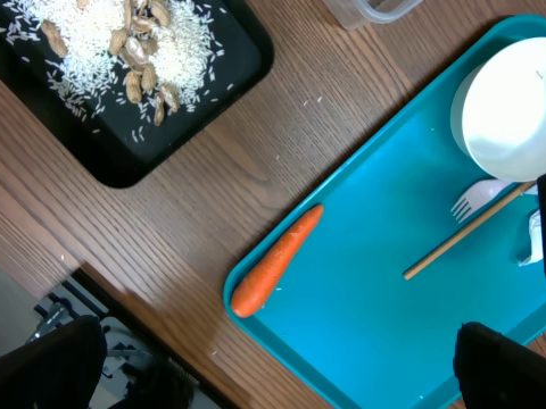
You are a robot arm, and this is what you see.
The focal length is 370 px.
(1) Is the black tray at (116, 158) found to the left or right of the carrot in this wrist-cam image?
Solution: left
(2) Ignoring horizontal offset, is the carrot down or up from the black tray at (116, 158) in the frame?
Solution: down
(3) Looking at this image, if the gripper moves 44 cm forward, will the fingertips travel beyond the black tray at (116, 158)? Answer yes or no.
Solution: yes
